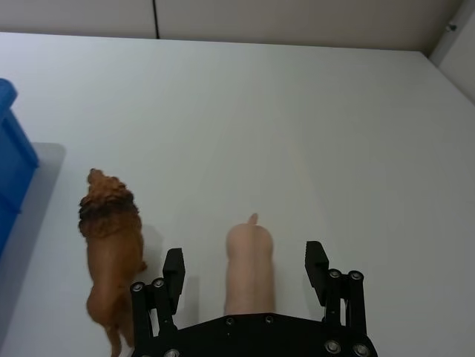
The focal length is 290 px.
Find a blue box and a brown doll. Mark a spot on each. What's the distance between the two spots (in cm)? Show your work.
Blue box: pixel (18, 159), depth ≈ 22.9 cm
Brown doll: pixel (109, 223), depth ≈ 15.9 cm
Difference in the image plane ≈ 11.0 cm
Depth difference = 22.9 - 15.9 = 7.0 cm
Distance = √(difference in the image plane² + depth difference²) = √(11.0² + 7.0²) = 13.0 cm
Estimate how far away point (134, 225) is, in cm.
17.1
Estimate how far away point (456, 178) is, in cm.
29.0
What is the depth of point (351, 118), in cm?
33.9
